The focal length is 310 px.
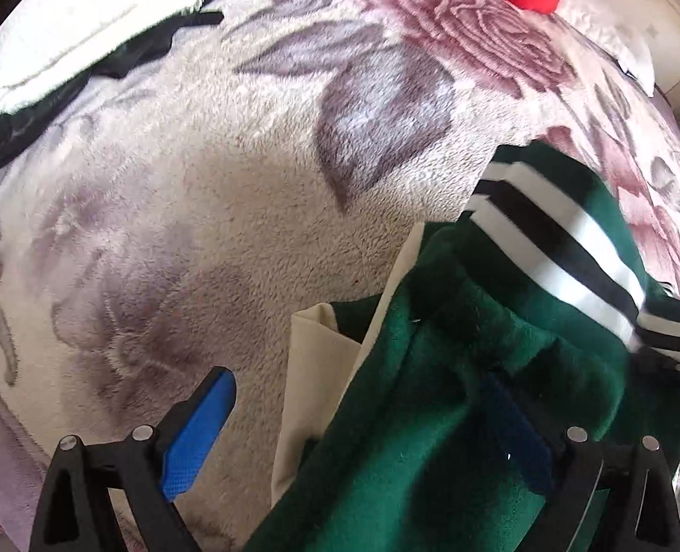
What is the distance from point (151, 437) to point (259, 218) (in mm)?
166

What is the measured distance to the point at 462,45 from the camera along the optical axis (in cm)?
30.5

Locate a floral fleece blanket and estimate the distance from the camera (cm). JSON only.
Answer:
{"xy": [179, 191], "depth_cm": 20.8}

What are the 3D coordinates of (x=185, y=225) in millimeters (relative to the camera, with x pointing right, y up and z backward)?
(-112, 37, -201)

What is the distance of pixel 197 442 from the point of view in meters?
0.080

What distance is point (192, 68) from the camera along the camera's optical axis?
0.239 m

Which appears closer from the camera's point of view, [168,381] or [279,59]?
[168,381]

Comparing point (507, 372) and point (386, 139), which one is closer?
point (507, 372)

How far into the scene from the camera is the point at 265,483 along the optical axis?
16.2cm

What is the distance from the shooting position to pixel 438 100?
266mm

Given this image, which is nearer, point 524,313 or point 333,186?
point 524,313

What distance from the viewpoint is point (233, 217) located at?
0.207 m

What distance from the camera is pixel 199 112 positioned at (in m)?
0.227

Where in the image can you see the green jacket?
[428,414]

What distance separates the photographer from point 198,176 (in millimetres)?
213

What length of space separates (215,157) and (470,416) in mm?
241

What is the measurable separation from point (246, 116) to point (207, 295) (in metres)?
0.155

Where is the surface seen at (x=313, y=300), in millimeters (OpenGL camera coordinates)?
(-17, -16, -199)

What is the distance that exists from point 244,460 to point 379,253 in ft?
0.550
